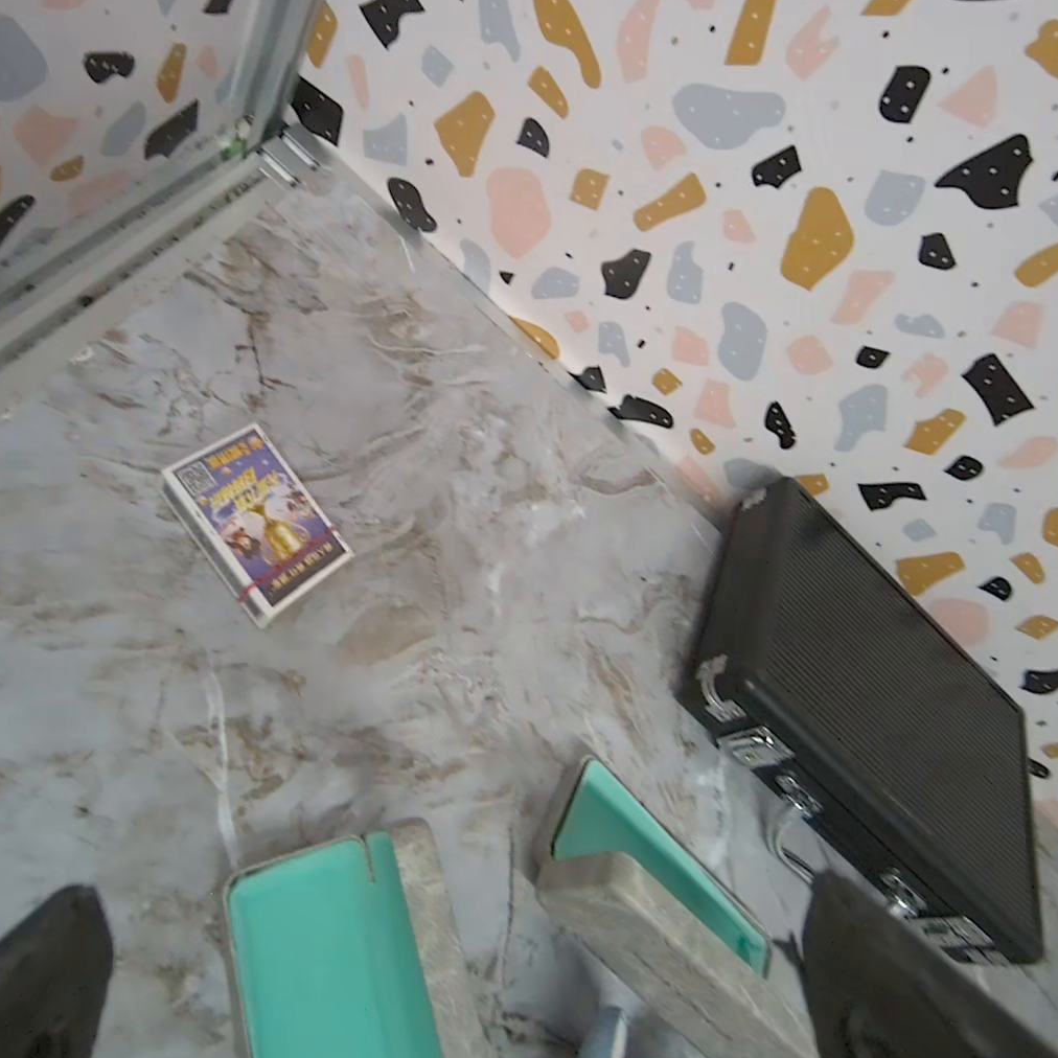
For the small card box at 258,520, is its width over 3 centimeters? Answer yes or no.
Yes

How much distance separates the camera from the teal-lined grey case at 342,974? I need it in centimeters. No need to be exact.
31 centimeters from the camera.

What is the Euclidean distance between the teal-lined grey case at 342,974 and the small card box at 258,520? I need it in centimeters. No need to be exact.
That's roughly 20 centimeters.

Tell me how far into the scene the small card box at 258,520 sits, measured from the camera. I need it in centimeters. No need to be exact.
Around 36 centimeters.

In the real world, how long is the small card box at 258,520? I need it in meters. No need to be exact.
Estimated 0.09 meters.

